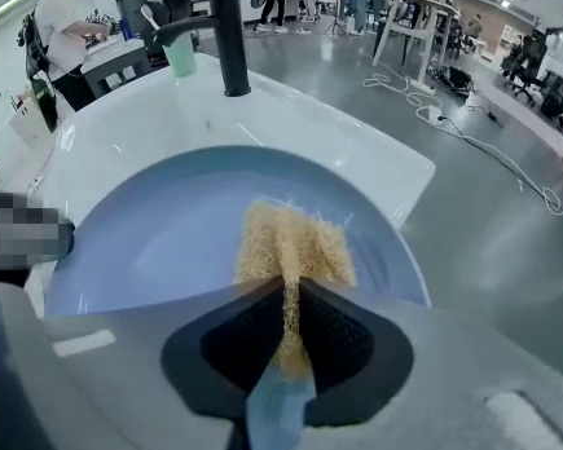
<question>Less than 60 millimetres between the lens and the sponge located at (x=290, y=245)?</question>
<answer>no</answer>
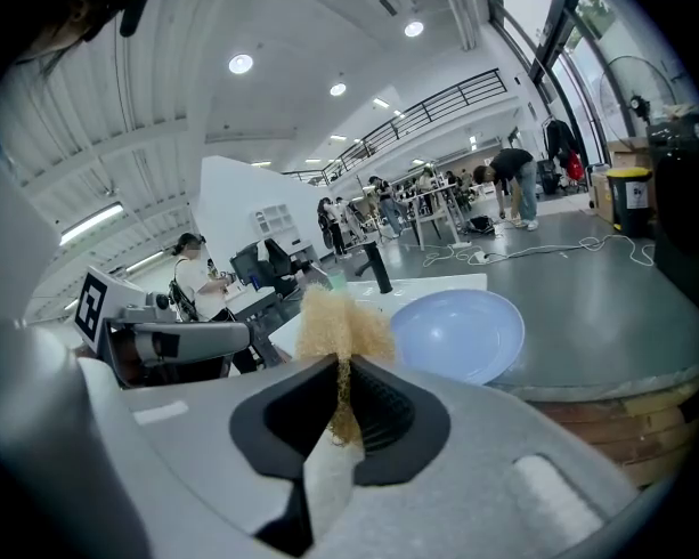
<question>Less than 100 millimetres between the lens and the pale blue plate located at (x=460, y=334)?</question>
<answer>no</answer>
